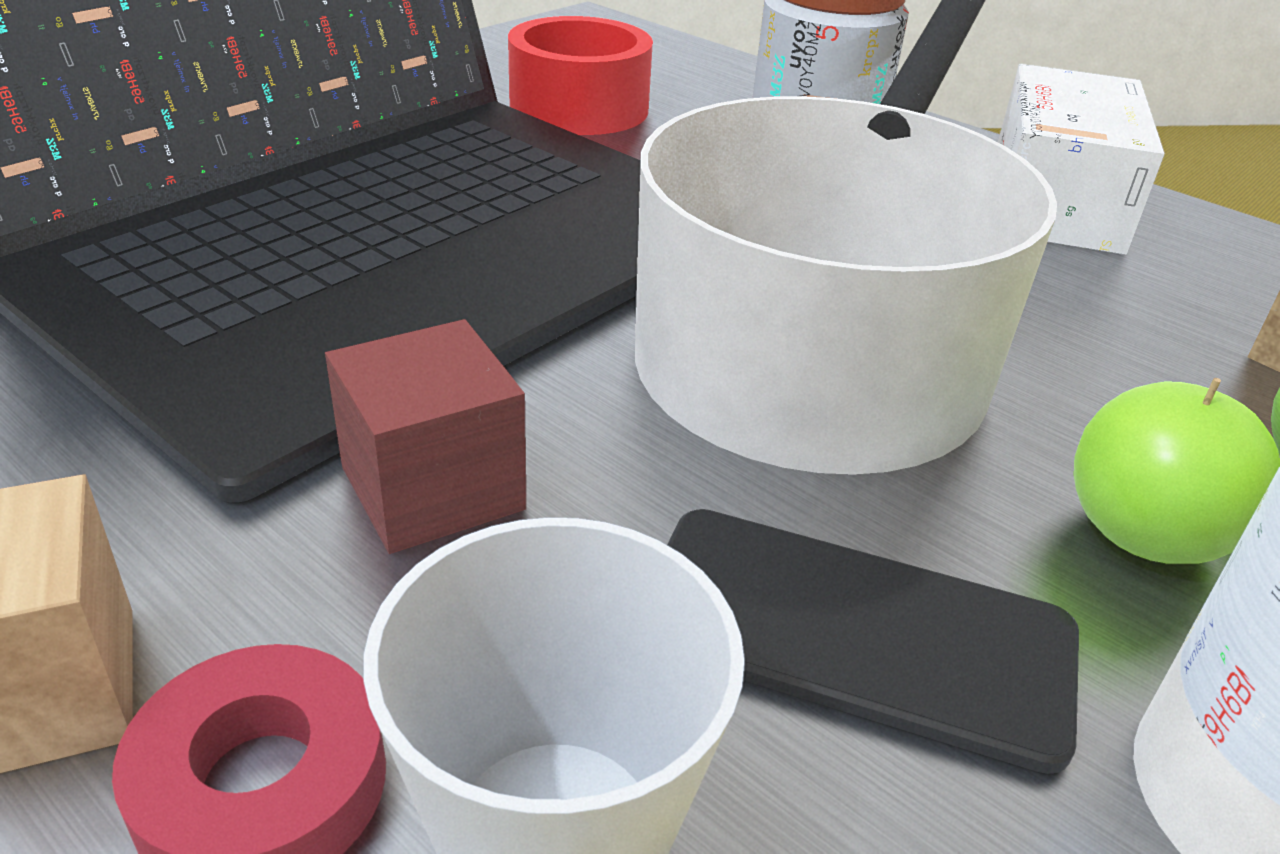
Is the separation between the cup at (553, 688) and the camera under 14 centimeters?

no

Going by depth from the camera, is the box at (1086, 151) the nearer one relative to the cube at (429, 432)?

no

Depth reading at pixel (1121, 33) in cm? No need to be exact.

290

